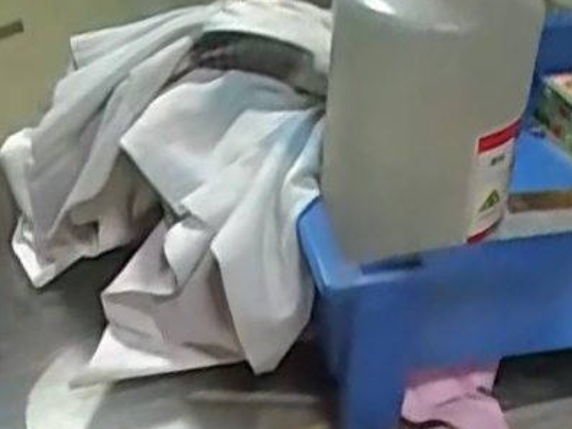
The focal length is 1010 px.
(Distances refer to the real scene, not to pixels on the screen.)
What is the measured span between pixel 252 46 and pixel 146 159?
6.4 cm

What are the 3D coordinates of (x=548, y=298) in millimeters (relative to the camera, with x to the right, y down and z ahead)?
(97, 31, 378)

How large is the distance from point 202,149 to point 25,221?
4.48 inches

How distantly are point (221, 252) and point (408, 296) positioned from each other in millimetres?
67

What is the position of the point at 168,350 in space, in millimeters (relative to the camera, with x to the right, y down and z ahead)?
(-50, 57, 427)

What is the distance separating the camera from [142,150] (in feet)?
1.356

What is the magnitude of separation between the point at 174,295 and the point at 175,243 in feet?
0.082

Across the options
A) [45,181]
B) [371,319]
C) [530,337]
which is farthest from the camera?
[45,181]

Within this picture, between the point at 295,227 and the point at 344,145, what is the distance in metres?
0.036

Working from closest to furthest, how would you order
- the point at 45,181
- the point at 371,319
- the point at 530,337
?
the point at 371,319 < the point at 530,337 < the point at 45,181

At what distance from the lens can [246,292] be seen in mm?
364

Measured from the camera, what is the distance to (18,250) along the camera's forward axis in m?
0.464

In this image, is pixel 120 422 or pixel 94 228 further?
pixel 94 228

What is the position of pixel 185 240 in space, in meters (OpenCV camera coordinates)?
(-0.039, 0.010, 0.394)

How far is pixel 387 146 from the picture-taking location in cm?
36.6

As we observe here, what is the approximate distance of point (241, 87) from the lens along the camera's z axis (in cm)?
41.7

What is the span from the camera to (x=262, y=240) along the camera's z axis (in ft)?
1.193

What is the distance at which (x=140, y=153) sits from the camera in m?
0.412

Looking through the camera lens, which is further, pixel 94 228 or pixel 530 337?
pixel 94 228

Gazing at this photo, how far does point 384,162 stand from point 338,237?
0.117ft

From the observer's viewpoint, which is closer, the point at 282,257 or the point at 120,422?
the point at 282,257

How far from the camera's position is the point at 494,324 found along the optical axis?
0.380m

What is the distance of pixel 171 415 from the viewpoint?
41.2 centimetres
